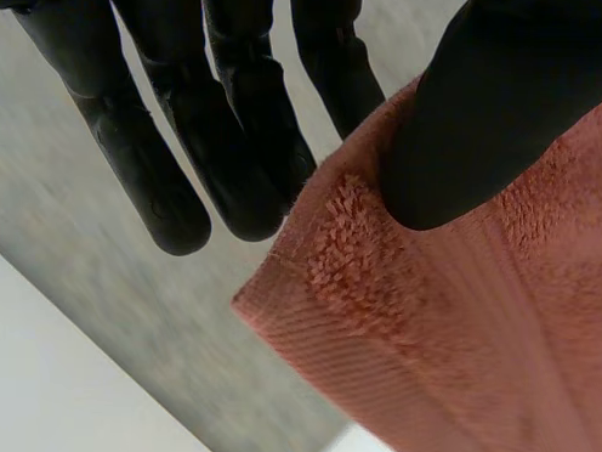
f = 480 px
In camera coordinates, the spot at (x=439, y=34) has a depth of 74.4 cm.
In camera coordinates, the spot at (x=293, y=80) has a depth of 70.2 cm.
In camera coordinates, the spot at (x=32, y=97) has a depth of 66.3 cm.
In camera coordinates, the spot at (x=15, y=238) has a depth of 66.5 cm.
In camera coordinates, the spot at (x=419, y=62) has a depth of 74.6 cm.
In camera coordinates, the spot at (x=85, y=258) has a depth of 67.9 cm.
